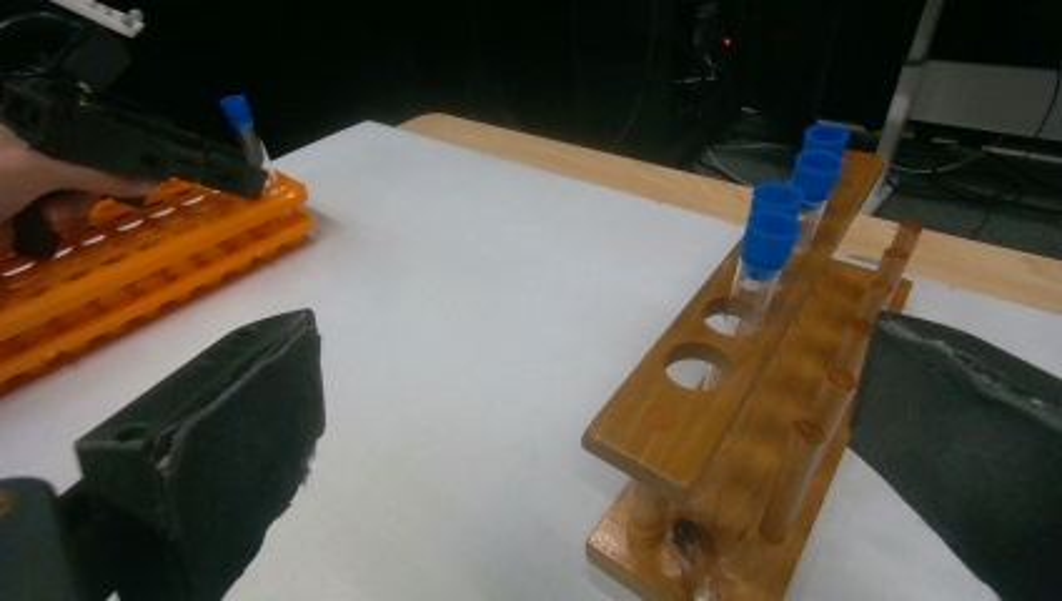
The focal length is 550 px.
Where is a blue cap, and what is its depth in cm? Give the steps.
Position in the image: (772, 231)
Endpoints: (760, 278), (776, 214)
Apparent span = √((776 − 760)² + (278 − 214)²) = 66 px
Real span ≈ 2.2 cm
Depth = focal length × real span ÷ apparent span = 550 × 2.2 ÷ 66 = 18.3 cm
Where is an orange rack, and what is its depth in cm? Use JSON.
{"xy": [156, 251], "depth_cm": 35.8}
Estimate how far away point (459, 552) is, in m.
0.226
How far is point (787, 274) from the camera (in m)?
0.216
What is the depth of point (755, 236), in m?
0.171
